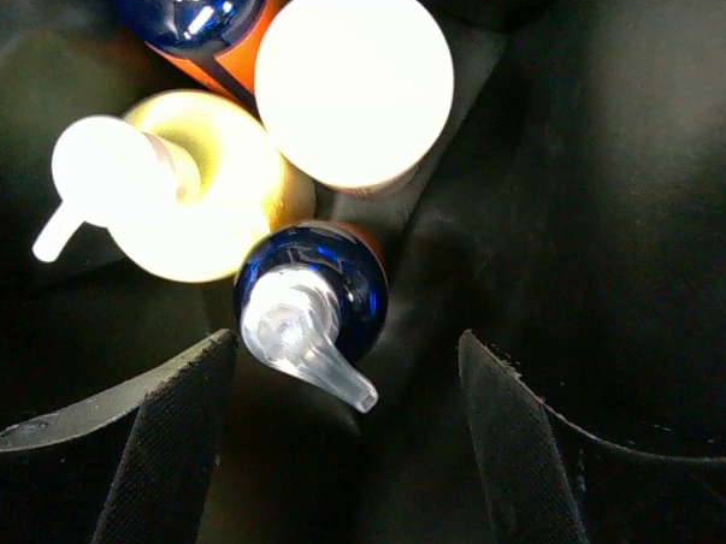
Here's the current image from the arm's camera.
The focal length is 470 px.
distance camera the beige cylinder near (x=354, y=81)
About 15.3 centimeters from the camera.
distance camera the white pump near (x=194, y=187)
About 16.3 centimeters from the camera.
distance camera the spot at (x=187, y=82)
About 21.2 centimeters from the camera.
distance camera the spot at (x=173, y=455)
About 10.1 centimeters from the camera.
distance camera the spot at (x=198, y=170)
About 16.7 centimeters from the camera.
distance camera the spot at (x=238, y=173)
About 18.1 centimeters from the camera.
